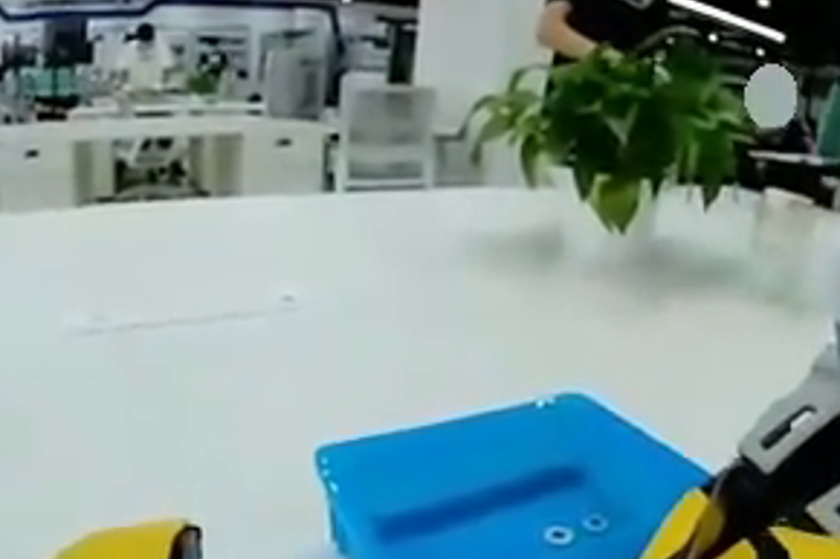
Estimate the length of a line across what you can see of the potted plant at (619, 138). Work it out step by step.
Physical size: about 31.8 cm
Endpoints: (520, 164), (742, 106)
Size in pixels = sqrt((742 - 520)^2 + (164 - 106)^2) = 229 px
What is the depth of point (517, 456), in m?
0.335
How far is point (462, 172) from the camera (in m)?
3.125
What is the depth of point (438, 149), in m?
3.058
